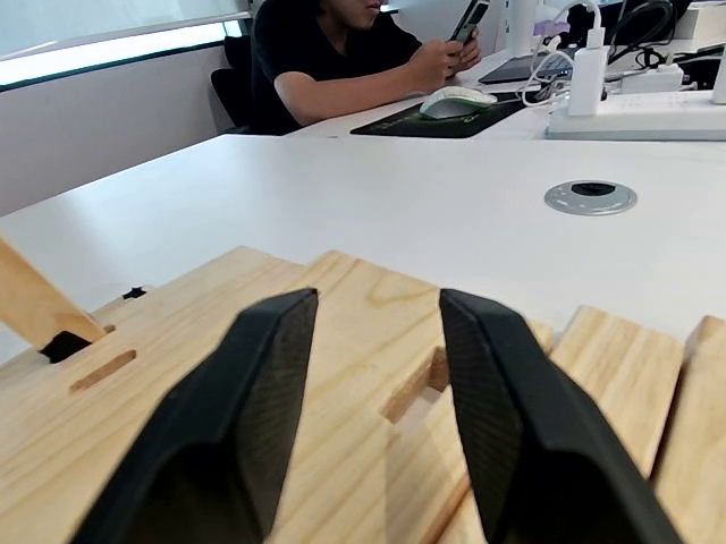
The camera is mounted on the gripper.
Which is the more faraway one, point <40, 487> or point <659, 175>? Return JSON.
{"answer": "point <659, 175>"}
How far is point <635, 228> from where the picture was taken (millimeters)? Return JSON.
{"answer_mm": 214}
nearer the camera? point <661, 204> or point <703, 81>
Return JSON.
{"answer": "point <661, 204>"}
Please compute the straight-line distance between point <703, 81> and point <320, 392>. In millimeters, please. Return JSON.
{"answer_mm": 640}
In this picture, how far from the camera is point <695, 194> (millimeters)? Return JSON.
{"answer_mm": 234}
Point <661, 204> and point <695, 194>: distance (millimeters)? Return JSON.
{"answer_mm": 28}
